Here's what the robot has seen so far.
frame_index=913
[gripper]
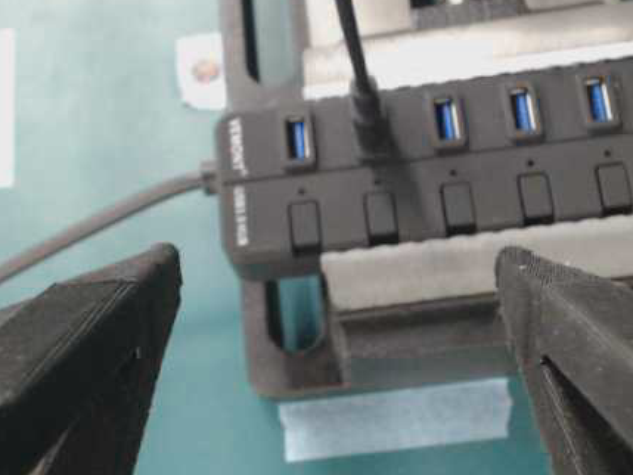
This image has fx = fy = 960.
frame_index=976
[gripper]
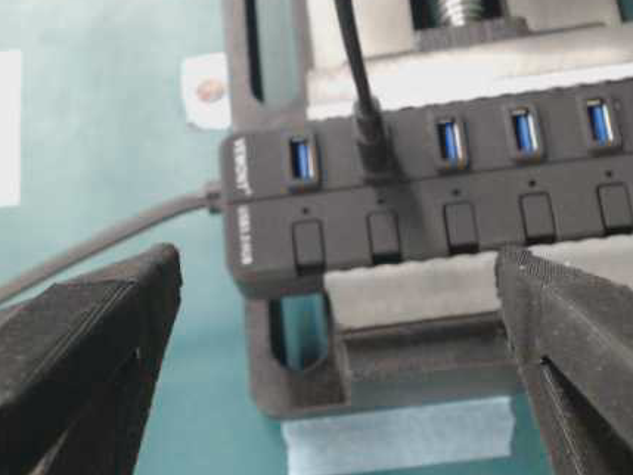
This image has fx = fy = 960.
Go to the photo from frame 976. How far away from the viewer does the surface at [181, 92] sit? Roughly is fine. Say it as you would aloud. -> thirty-five centimetres
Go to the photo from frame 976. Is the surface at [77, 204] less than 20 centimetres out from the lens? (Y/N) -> N
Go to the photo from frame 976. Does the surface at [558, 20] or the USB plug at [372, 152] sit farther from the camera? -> the surface at [558, 20]
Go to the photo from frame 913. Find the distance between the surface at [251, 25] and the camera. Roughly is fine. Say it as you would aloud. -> thirty-five centimetres
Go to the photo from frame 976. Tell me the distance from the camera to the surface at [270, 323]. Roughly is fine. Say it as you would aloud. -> thirty-one centimetres
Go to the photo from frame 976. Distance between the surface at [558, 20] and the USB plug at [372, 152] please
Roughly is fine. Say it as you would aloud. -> nine centimetres
